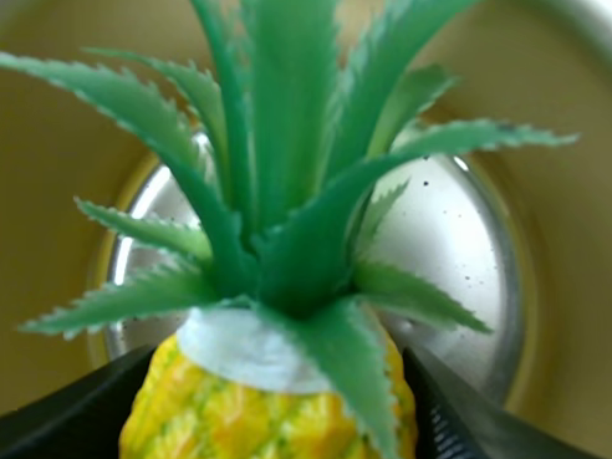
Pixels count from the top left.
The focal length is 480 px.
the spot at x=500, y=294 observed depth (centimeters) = 12.7
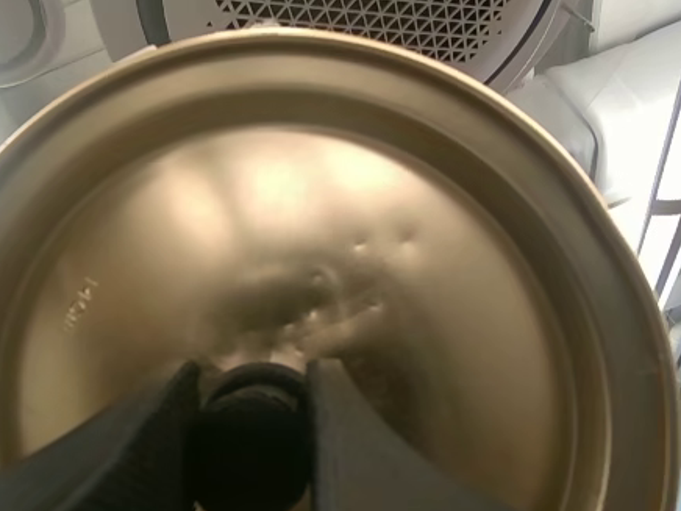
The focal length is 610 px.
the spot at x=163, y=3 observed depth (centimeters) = 76.8
